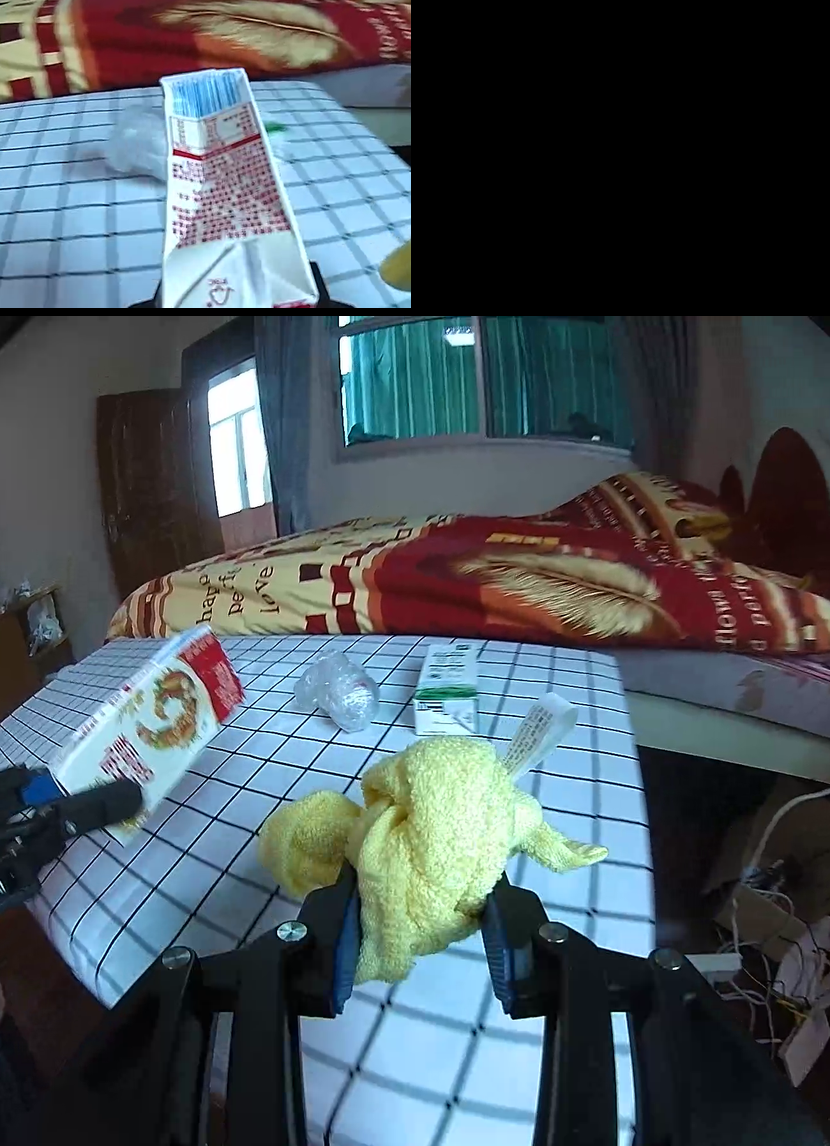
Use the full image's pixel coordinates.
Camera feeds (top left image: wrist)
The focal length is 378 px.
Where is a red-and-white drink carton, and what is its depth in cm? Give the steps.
Location: (226, 213)
Opposite edges: (164, 231), (292, 208)
Size in the image = sqrt((292 - 164)^2 + (231 - 208)^2) = 130 px
True size: about 3.4 cm
Distance from the camera = focal length * true size / size in the image = 378 * 3.4 / 130 = 9.9 cm
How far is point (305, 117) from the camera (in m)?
0.476
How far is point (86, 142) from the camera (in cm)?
39.2
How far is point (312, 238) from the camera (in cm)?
29.1
